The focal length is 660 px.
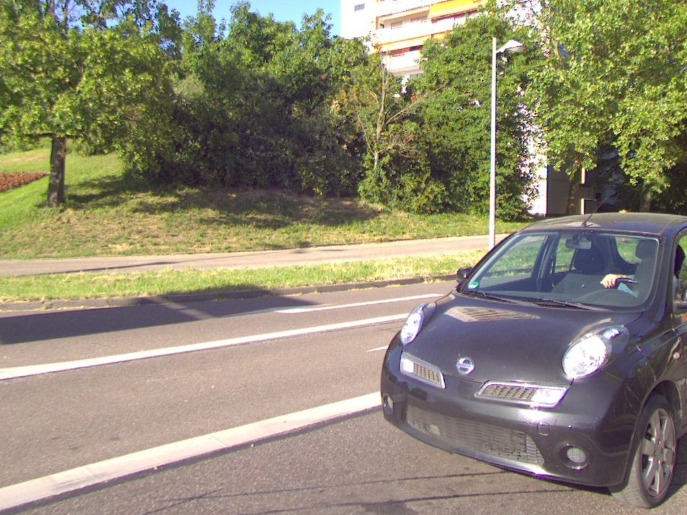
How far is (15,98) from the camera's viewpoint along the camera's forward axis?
21.3 meters

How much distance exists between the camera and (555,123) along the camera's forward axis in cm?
3341

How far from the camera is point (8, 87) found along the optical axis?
19.5 m

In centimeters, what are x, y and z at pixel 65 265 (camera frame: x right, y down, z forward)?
(-732, 20, 1707)

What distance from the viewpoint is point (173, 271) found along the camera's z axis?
14.9 meters

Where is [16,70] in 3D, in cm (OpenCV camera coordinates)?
(-1056, -580, 2049)

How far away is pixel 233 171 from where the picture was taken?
86.4 ft

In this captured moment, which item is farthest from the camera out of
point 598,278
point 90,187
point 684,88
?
point 684,88

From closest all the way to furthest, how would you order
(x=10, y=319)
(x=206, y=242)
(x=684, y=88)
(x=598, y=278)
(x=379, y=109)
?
(x=598, y=278) < (x=10, y=319) < (x=206, y=242) < (x=379, y=109) < (x=684, y=88)

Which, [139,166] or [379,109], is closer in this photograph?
[139,166]

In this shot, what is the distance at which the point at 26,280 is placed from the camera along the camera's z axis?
42.7 feet

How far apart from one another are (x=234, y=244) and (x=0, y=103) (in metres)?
8.89

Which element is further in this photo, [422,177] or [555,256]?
[422,177]

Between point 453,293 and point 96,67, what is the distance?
16.7 m

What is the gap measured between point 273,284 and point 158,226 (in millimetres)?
10872

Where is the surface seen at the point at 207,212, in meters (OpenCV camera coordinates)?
(-5.02, -1.61, 23.92)

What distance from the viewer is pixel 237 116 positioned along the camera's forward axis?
28.1 metres

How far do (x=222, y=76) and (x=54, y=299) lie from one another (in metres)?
17.0

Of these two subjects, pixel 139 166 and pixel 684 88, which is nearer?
pixel 139 166

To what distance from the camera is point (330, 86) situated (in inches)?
1234

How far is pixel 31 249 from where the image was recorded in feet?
65.2

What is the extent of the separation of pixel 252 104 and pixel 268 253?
38.9ft

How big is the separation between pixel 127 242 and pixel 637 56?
25936 mm
